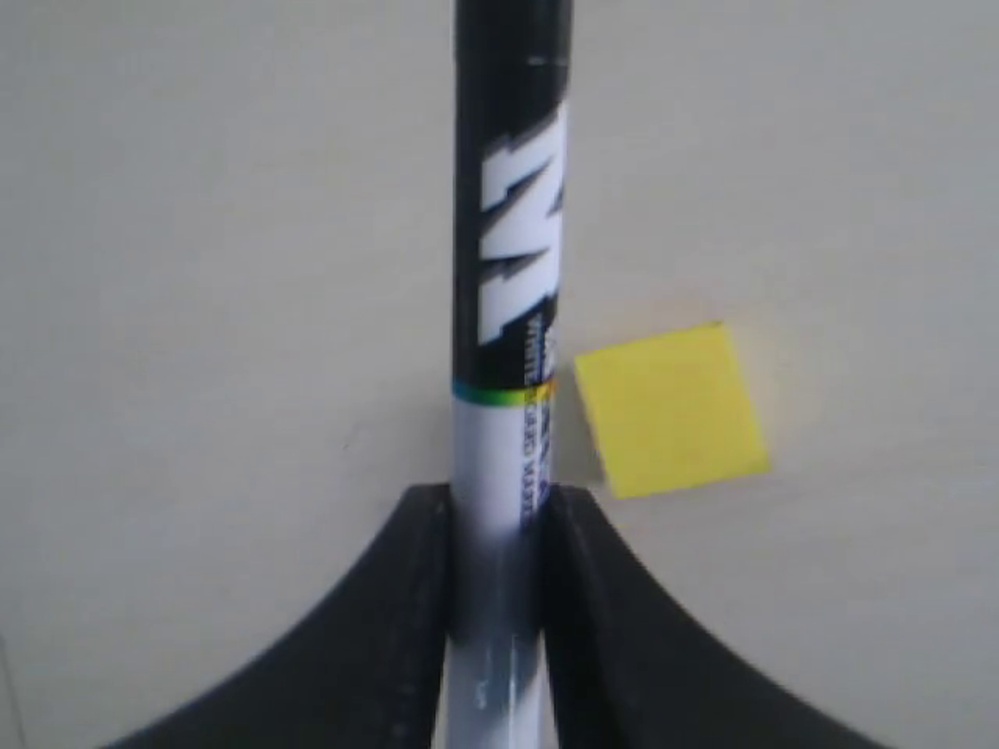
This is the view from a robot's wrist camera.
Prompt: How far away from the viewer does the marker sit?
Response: 9.0 centimeters.

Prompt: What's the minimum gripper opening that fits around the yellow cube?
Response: 6.1 centimeters.

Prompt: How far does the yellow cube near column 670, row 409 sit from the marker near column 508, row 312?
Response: 21.7 centimeters.

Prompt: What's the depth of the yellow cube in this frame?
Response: 29.5 centimeters.

